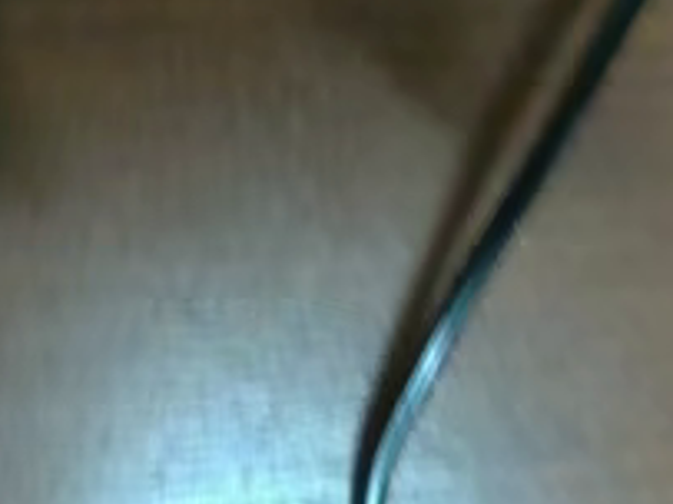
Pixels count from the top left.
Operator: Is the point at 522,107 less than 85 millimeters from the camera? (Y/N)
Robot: N.
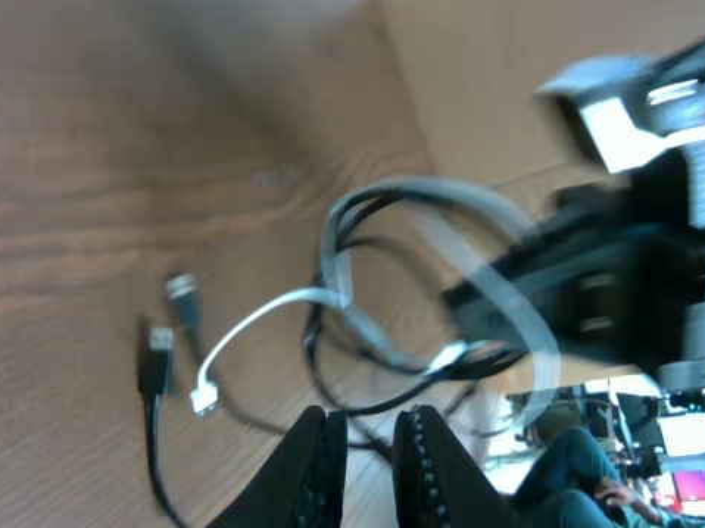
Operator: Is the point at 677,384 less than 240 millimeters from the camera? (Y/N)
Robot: Y.
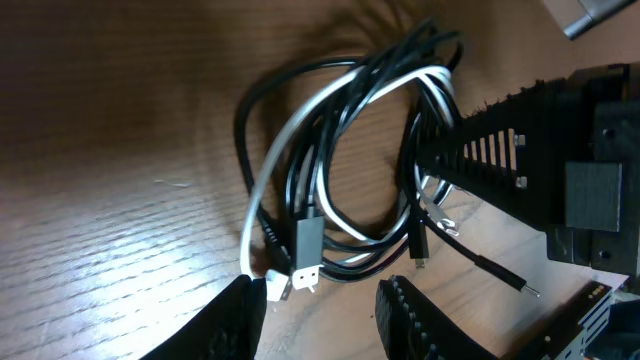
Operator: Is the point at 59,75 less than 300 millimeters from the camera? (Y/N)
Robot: Y.
